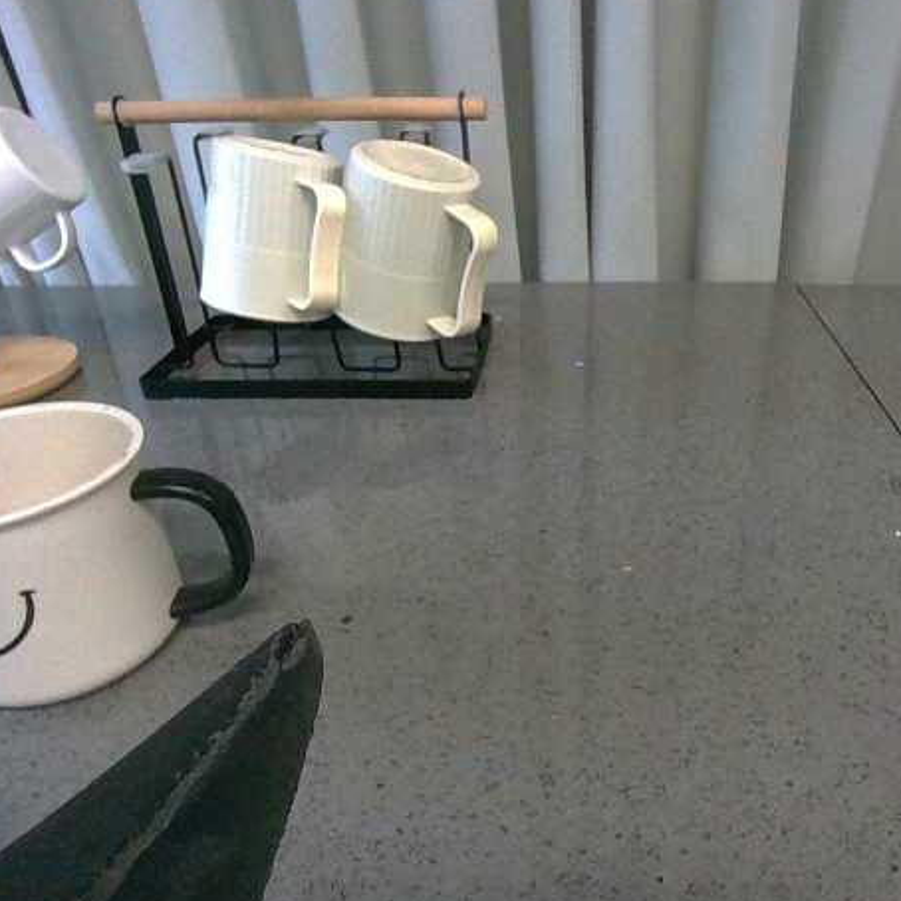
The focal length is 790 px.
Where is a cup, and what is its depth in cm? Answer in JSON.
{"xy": [50, 590], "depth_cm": 26.5}
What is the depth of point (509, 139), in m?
0.68
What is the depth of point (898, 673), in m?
0.30
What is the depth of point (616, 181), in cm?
67.6
